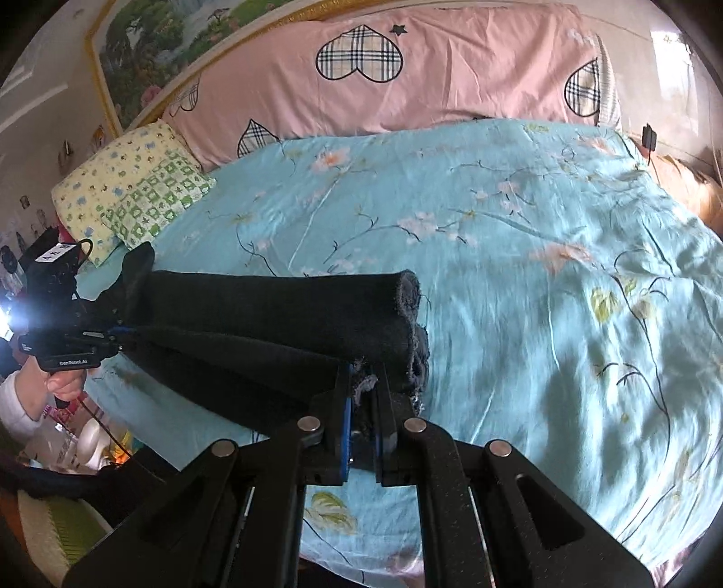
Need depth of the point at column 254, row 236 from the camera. It's roughly 41.4 cm from the lens.
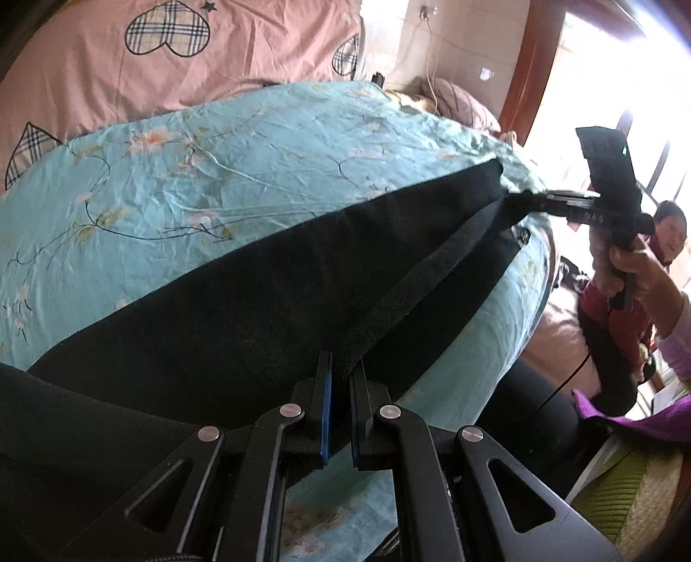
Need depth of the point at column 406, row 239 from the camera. It's roughly 17.2 cm from the lens.
